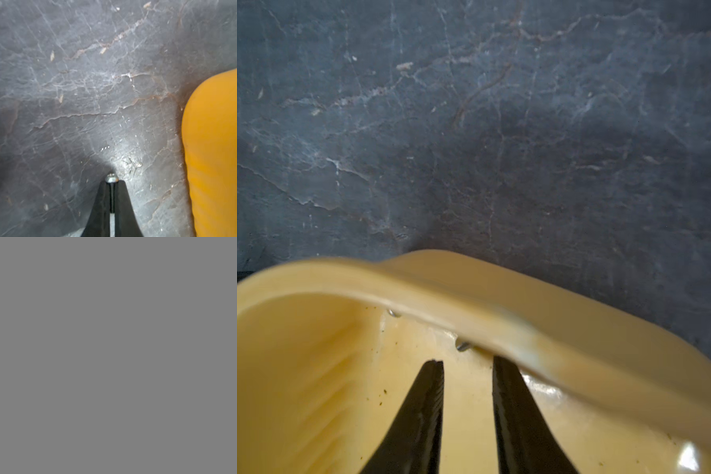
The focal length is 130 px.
TCP line-up move for the screw at column 111, row 179 (centimeters)	right by 0.1, up by 0.8
